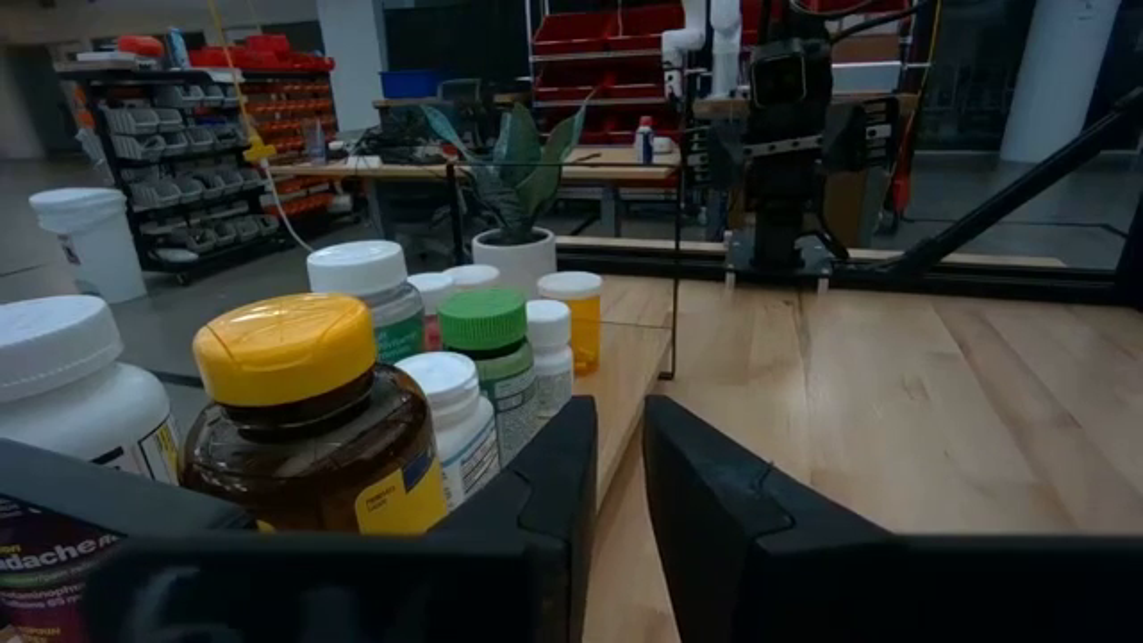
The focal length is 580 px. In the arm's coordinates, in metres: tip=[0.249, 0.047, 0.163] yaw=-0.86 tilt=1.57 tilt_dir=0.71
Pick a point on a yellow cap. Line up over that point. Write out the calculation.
Yellow cap: at (288, 347)
Going straight down, the gripper lands: below the image
Error right in the image ≈ -0.085 m
Error up in the image ≈ 0.042 m
Image right, in the arm's axes = (cos(yaw), sin(yaw)) = (cos(-0.86), sin(-0.86)) = (0.652, -0.758)
Image up, in the arm's axes = (-sin(yaw), cos(yaw)) = (0.758, 0.652)
Move = error right · image right + error up · image up = -0.085 · (0.652, -0.758) + 0.042 · (0.758, 0.652) = (-0.024, 0.092) m
New position = tip + move = (0.249, 0.047) + (-0.024, 0.092) = (0.225, 0.139) m
Distance to move = √((-0.024)² + 0.092²) = 0.095 m
Lined up before moving (within 0.02 m)? 0.095 ≥ 0.02, so no
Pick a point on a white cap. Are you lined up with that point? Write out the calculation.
White cap: at (61, 342)
Going straight down, the gripper lands: below the image
Error right in the image ≈ -0.175 m
Error up in the image ≈ 0.073 m
Image right, in the arm's axes = (cos(yaw), sin(yaw)) = (cos(-0.86), sin(-0.86)) = (0.652, -0.758)
Image up, in the arm's axes = (-sin(yaw), cos(yaw)) = (0.758, 0.652)
Move = error right · image right + error up · image up = -0.175 · (0.652, -0.758) + 0.073 · (0.758, 0.652) = (-0.059, 0.180) m
New position = tip + move = (0.249, 0.047) + (-0.059, 0.180) = (0.190, 0.227) m
Distance to move = √((-0.059)² + 0.180²) = 0.189 m
Lined up (within 0.02 m)? 0.189 ≥ 0.02, so no
